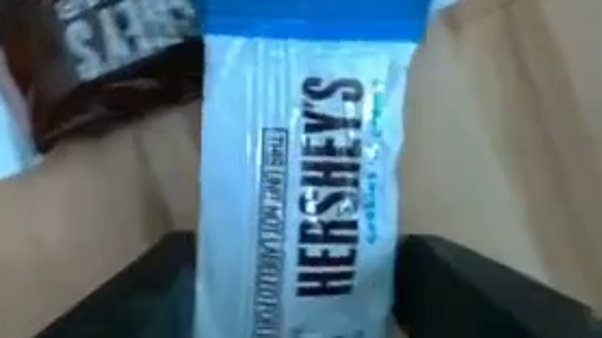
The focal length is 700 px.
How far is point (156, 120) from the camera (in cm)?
10.1
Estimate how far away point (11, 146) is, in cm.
10.2
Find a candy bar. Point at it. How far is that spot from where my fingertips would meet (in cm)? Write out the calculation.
Where the fingertips would meet: pixel (315, 260), depth ~ 10.9 cm
Candy bar: pixel (291, 269), depth ~ 8.8 cm
Ahead = object depth - fingertip depth = 8.8 - 10.9 = -2.1 cm
Right of the fingertips ~ -0.5 cm
Down from the fingertips ~ -0.2 cm
Straight-line distance = sqrt(ahead**2 + right**2 + down**2) = sqrt((-2.1)**2 + (-0.5)**2 + (-0.2)**2) = 2.2 cm
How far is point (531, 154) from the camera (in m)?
0.092
